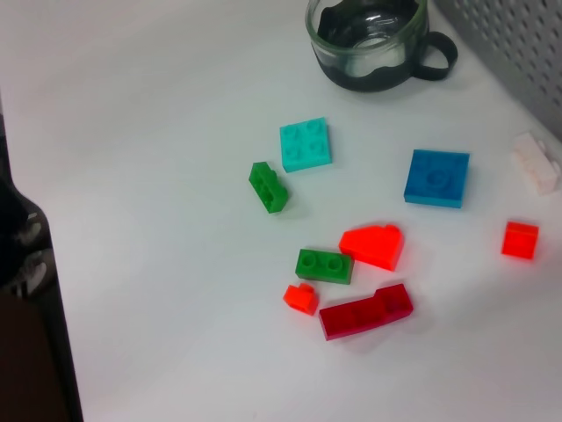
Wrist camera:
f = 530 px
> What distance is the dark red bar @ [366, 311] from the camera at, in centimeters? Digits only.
28.8
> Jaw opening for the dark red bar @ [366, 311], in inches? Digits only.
0.7
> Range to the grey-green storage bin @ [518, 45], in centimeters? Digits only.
28.2
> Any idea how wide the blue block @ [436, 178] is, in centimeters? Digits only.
3.2
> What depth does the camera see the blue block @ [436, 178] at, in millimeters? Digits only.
310
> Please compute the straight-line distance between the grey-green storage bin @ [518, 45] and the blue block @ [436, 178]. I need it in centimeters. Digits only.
8.1
